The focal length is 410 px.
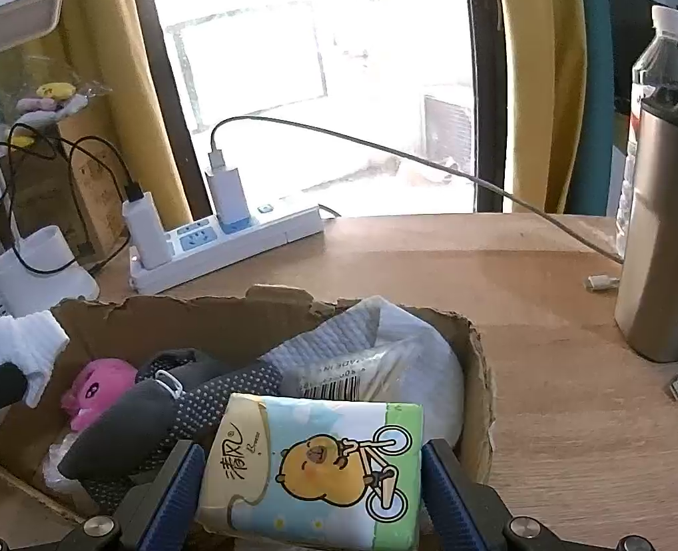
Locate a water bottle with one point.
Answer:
[670, 55]

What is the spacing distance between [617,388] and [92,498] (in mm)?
294

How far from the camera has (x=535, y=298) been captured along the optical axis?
28.4 centimetres

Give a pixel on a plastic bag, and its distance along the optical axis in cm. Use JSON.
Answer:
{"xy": [383, 355], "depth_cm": 16.3}

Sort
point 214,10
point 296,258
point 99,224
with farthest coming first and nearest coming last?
point 214,10 → point 99,224 → point 296,258

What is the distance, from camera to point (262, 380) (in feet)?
0.642

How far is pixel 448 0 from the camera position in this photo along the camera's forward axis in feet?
3.952

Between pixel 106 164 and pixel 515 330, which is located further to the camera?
pixel 106 164

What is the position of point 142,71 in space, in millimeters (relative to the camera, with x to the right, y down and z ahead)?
(-247, -278, 448)

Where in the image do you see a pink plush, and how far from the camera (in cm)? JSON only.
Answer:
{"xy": [97, 385], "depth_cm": 20.1}

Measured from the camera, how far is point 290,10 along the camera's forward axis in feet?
5.003

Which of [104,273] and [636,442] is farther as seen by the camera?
[104,273]

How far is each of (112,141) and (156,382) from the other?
1.460ft

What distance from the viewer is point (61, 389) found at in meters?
0.229

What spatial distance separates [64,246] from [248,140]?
1.792 metres

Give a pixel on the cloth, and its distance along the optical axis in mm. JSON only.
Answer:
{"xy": [17, 345], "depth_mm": 144}

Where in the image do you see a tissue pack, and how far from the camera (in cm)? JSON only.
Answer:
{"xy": [317, 468], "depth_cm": 10.3}

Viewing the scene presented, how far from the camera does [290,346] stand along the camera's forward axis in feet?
0.663

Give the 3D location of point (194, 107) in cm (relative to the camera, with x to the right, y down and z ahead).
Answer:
(-72.6, -90.1, 193.3)

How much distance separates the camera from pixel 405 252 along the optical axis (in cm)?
35.6

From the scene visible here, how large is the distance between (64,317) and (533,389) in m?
0.307

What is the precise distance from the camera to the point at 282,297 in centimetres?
19.9
